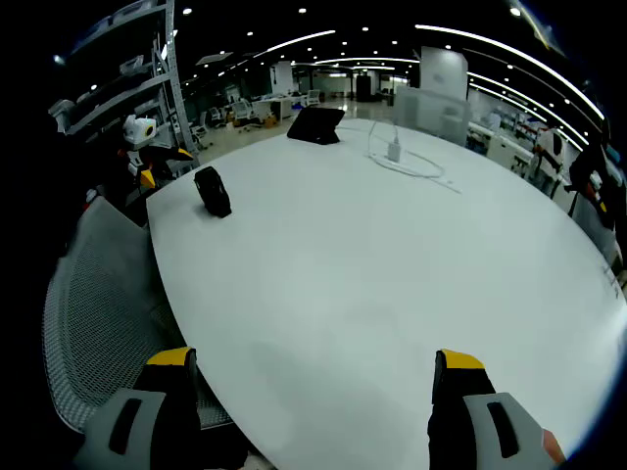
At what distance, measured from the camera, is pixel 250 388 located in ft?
0.524

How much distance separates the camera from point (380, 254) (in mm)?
271

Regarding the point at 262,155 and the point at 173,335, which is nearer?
the point at 173,335

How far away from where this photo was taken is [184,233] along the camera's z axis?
340mm

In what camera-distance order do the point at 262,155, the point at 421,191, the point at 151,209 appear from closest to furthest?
the point at 421,191
the point at 151,209
the point at 262,155

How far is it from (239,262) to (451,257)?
30.4cm

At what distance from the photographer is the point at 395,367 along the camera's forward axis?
0.167 metres

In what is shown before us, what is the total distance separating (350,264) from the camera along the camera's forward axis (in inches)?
10.27

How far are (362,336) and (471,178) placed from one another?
54.1 cm

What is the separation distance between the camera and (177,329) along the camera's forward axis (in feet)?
0.739

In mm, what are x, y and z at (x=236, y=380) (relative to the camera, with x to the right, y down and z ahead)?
(-79, 131, 164)

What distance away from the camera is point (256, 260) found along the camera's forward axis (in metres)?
0.277

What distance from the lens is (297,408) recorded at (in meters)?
0.146

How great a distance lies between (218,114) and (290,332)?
569.1 centimetres

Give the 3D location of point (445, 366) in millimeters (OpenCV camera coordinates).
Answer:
(68, 62, 80)

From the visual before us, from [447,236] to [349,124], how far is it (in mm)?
751

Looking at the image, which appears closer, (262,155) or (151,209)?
(151,209)

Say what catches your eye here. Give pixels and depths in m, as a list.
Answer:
- tape measure (212, 192): 0.357 m
